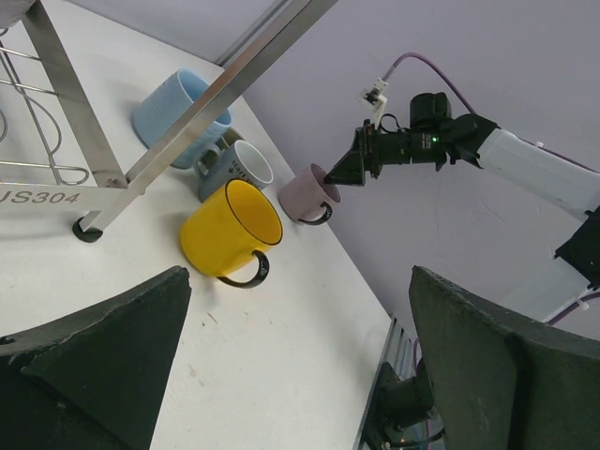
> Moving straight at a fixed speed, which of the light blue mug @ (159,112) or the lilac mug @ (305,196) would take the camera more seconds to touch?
The lilac mug
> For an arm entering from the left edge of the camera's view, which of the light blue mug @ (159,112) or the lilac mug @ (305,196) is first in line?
The light blue mug
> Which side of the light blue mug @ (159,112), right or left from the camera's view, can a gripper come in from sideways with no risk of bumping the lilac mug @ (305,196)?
Left
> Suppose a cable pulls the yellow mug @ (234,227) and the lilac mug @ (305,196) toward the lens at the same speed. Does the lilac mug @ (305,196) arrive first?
No
